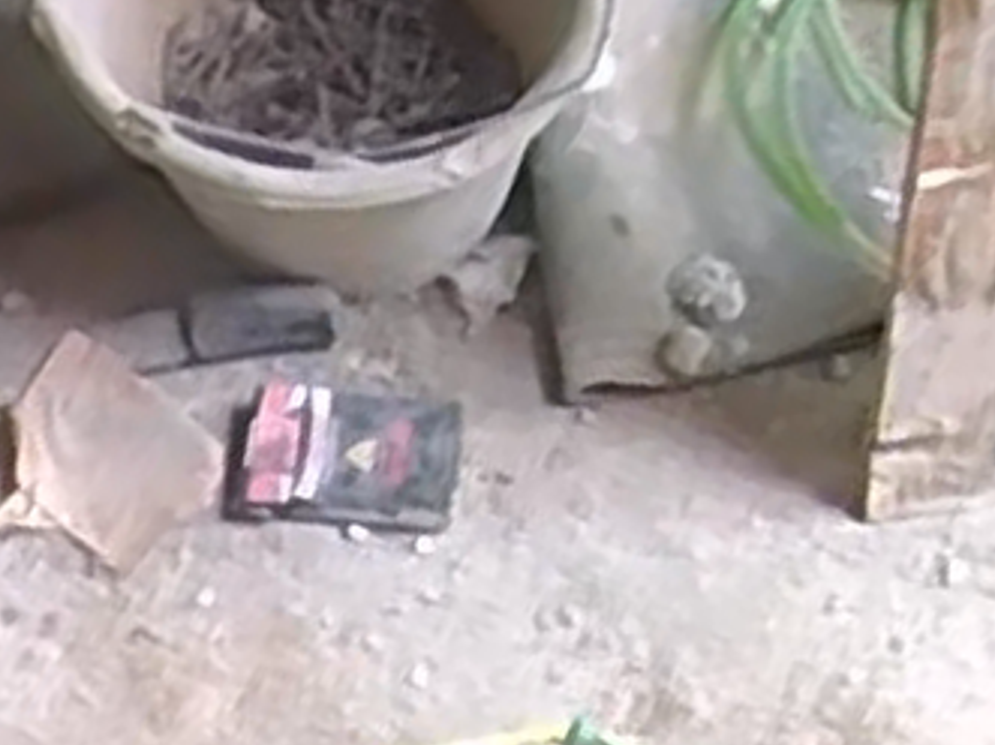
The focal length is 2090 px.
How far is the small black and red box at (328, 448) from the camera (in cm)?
98.5
